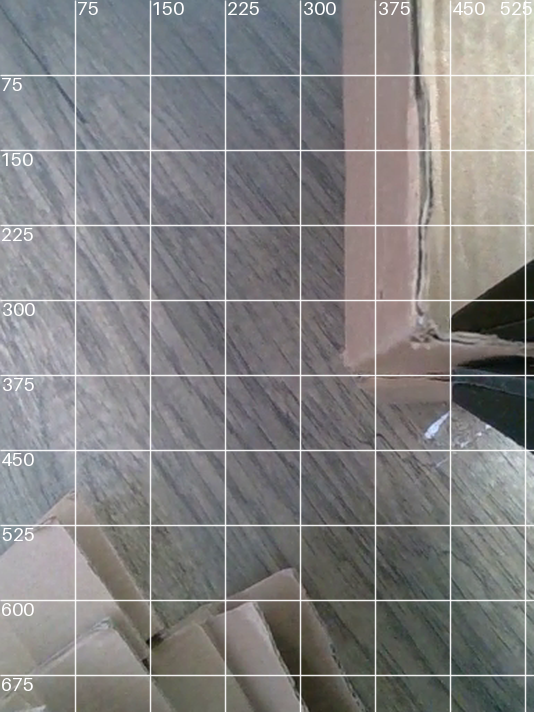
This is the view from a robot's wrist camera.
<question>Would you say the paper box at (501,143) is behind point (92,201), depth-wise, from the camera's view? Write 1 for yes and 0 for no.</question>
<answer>0</answer>
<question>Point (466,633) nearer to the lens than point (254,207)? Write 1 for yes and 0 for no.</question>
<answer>1</answer>
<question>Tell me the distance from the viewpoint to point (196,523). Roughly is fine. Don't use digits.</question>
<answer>Twenty centimetres</answer>
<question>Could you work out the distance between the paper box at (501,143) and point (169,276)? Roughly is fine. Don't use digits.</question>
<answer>Thirteen centimetres</answer>
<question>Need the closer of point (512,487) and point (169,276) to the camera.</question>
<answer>Point (512,487)</answer>
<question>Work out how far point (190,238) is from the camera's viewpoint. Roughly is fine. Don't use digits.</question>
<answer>Twenty-one centimetres</answer>
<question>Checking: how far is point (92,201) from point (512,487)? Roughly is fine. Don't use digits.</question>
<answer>Nineteen centimetres</answer>
